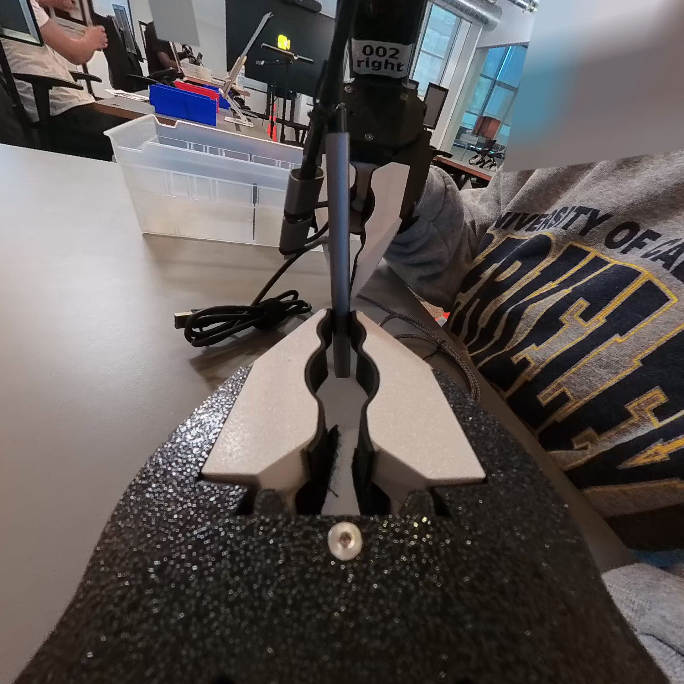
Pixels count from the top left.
Query: From the camera, how far is the slim grey hub at pixel (338, 240) (millimeters)?
Result: 114
Query: how much further is point (266, 214) than point (278, 304) from the cam
(in millimeters)
Result: 104
Query: Tell me the distance from the viewpoint to point (266, 233). (in millimeters)
Result: 387
Query: What's the length of the vector from point (61, 228) to the slim grey hub at pixel (338, 240) (millimeters)?
Result: 388
Query: How far from the camera would you say point (61, 228) is (millimeters)?
Result: 323
Query: Is it point (225, 65) or point (430, 109) that's farther from the camera?
Result: point (225, 65)
Query: How far back from the lens is point (60, 460) (millimeters)?
Result: 150
